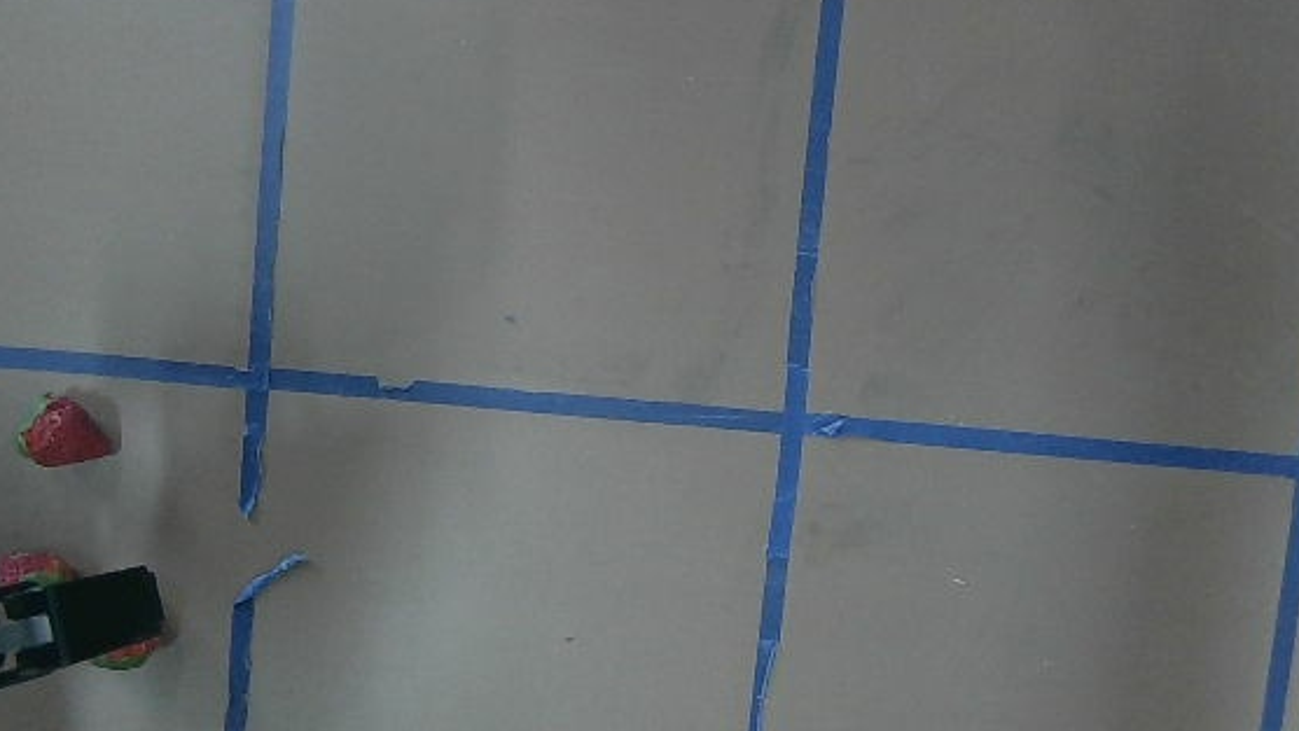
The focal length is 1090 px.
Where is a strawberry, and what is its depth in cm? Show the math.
Pixel: (61, 437)
Endpoints: (35, 412), (84, 462)
Size in the image = sqrt((84 - 35)**2 + (462 - 412)**2) = 70 px
Actual size ~ 2.9 cm
Depth = focal length * actual size / size in the image = 1090 * 2.9 / 70 = 45.2 cm
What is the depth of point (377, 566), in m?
0.50
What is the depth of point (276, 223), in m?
0.48
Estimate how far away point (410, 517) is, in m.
0.50
